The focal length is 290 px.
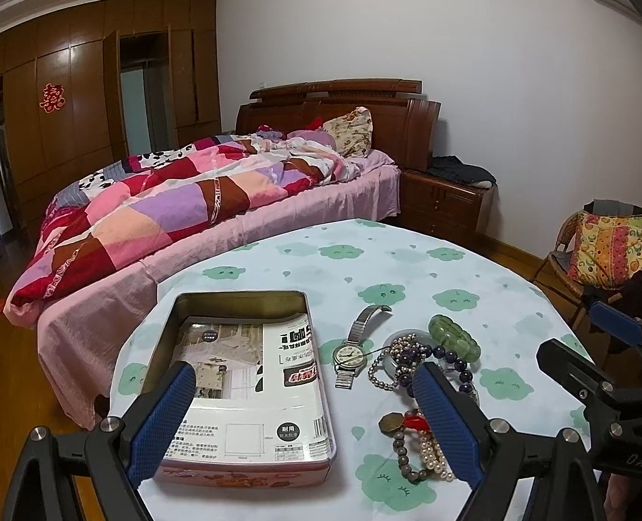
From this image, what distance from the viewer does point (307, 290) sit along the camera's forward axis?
380 mm

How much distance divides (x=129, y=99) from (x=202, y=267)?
382.3 cm

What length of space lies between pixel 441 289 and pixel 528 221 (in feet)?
5.407

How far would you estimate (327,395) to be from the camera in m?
0.242

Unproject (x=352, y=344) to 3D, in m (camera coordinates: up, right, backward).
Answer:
(-0.087, 0.034, -0.293)

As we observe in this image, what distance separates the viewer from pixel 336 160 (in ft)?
4.514

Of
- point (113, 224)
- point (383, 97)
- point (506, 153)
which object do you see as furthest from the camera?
point (383, 97)

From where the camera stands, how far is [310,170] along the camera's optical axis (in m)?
1.323

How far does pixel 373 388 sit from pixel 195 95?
354.9 centimetres

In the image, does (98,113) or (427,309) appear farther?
(98,113)

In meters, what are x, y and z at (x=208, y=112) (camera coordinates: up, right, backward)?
(1.823, -1.317, -2.962)

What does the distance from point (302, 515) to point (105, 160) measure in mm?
3282

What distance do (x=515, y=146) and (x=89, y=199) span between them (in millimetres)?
2403

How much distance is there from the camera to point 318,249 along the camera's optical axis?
46.8 centimetres

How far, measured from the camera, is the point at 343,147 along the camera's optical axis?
1669 millimetres

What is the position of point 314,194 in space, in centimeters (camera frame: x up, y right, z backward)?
(29.0, -2.6, -123.8)

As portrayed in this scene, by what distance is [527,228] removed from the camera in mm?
1513

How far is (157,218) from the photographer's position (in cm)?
78.5

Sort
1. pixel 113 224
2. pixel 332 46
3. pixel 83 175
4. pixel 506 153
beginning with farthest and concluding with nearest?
pixel 83 175
pixel 332 46
pixel 506 153
pixel 113 224

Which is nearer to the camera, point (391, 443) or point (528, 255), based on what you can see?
point (391, 443)

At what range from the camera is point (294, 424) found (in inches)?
8.25

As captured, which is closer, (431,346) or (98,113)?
(431,346)

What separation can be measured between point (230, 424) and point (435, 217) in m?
1.600
